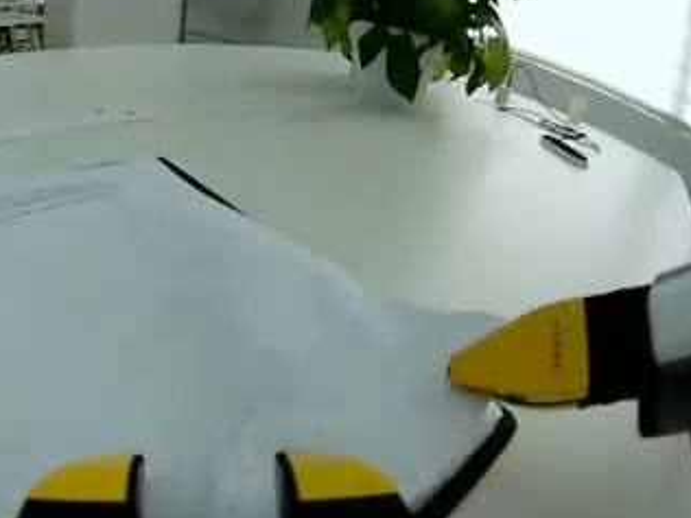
Which is at a greater distance from the camera, the spot at <462, 436> or the spot at <110, 62>? Tell me briefly. The spot at <110, 62>, it's more distant.
Between the spot at <497, 348> and the spot at <350, 215>, what's closest to the camera? Tell me briefly. I'd say the spot at <497, 348>.
Could you figure out which of the spot at <127, 5> and the spot at <442, 243> is farther away? Tell me briefly. The spot at <127, 5>, it's more distant.
What is the distance between the camera and the spot at <506, 234>? Tell me briefly. About 372 millimetres.
Checking: how far is the spot at <462, 436> from the spot at <442, 243>? Tell me briefly. I'd say 184 millimetres.
